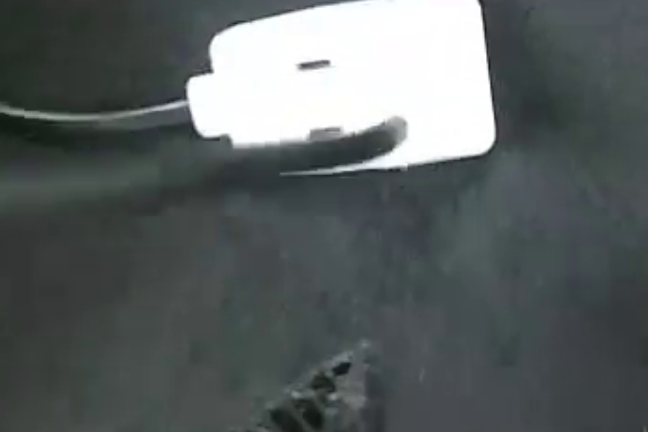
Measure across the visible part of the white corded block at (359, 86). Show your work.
Physical size ≈ 5.8 cm
Edge pixels: (192, 111), (488, 68)
Size in the image = √((488 − 192)² + (111 − 68)²) = 299 px
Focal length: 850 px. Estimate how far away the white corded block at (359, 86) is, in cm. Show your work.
Distance from the camera = focal length × physical size / size in the image = 850 × 5.8 / 299 = 16.5 cm
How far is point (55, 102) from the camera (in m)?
0.17
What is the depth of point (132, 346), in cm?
19.0
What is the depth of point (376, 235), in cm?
18.2
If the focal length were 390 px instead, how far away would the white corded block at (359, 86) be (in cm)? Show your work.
Distance from the camera = focal length × physical size / size in the image = 390 × 5.8 / 299 = 7.6 cm
